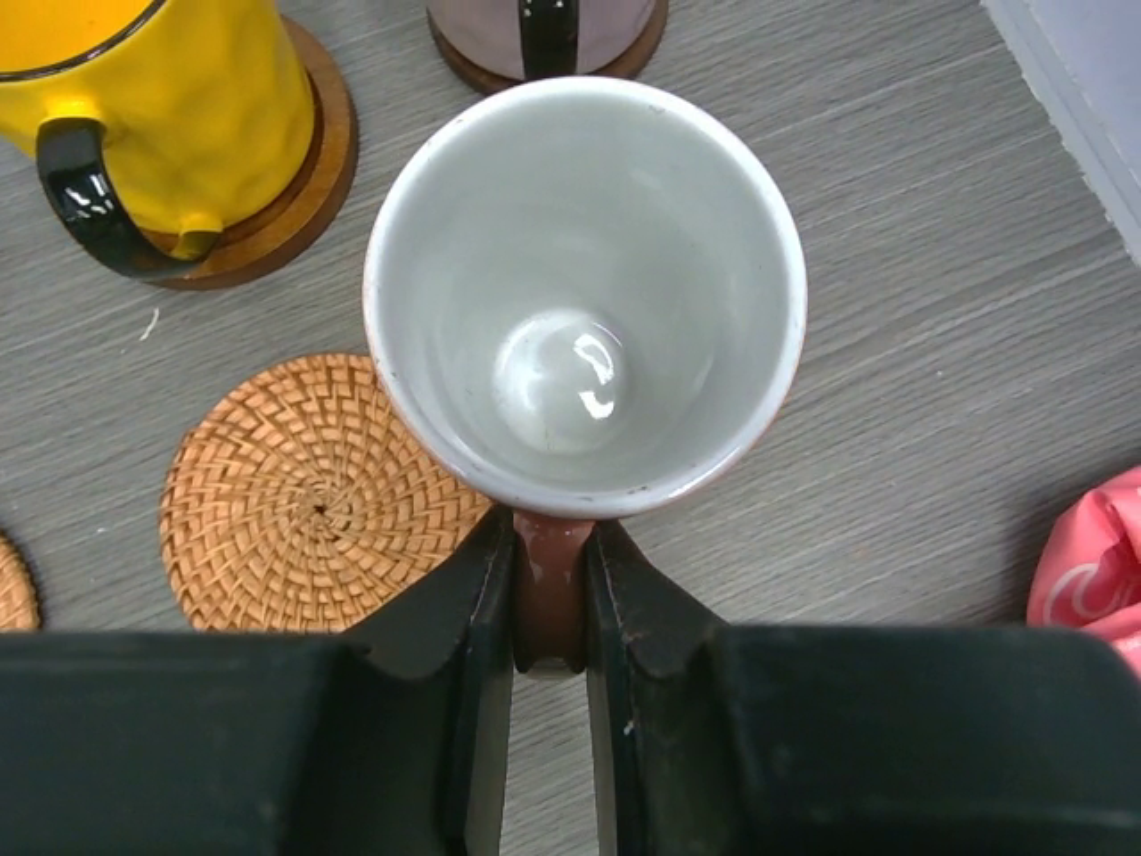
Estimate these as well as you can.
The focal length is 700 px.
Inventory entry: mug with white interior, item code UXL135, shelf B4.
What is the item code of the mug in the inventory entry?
UXL135
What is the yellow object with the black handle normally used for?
It is used for drinking things like coffee or tea.
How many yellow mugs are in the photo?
Just one
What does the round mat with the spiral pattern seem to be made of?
It seems to be made of woven rattan or wicker.
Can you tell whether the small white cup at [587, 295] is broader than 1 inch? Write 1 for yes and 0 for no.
1
